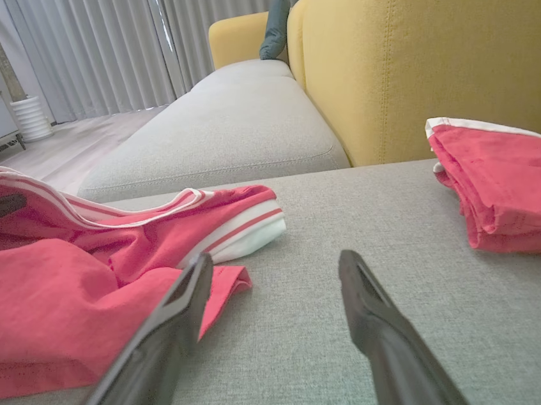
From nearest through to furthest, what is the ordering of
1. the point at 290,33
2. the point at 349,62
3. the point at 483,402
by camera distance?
the point at 483,402 < the point at 349,62 < the point at 290,33

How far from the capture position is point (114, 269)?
0.205 m

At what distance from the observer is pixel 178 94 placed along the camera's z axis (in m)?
3.679

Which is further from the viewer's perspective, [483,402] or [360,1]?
[360,1]

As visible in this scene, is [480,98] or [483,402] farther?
[480,98]

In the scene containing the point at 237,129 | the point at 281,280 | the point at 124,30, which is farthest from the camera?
the point at 124,30

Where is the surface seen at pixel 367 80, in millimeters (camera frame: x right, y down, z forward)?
(155, -194, 523)

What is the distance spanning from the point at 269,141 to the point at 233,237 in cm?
42.4

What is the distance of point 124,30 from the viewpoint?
3.399 metres

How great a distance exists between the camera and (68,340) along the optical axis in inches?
5.57

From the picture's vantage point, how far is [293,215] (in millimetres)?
296

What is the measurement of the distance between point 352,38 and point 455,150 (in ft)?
1.286

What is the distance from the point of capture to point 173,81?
11.909 feet

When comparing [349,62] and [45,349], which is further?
[349,62]

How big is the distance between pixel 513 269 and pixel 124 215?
0.279m

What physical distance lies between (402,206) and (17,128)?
3.429m

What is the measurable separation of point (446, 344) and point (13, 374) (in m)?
0.242

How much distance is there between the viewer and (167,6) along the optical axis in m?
3.319

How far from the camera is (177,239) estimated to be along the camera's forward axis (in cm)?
22.2

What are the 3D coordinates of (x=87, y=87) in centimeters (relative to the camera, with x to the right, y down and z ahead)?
(-204.6, -128.5, 362.0)

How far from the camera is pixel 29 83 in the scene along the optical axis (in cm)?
339.8

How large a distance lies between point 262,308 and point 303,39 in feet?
4.989

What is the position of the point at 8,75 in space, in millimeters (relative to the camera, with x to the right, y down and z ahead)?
(-2387, -1160, 2914)
